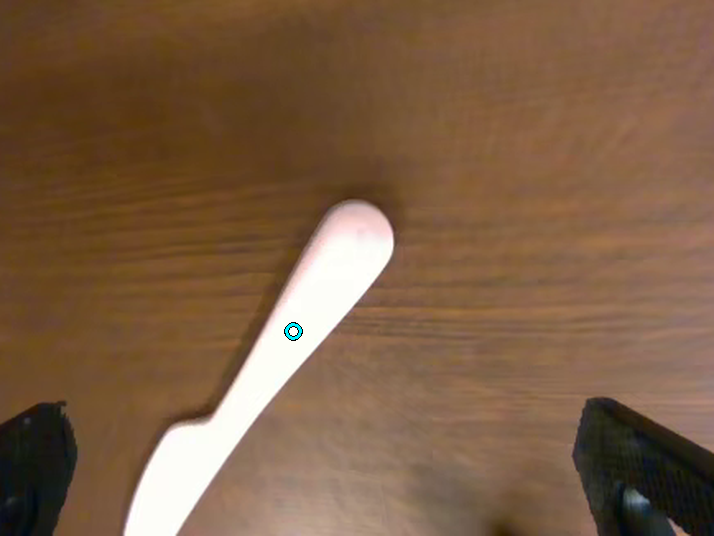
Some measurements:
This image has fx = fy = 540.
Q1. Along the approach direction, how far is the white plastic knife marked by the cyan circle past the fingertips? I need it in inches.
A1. Approximately 2.7 inches.

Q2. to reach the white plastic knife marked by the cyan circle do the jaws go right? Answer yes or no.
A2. No.

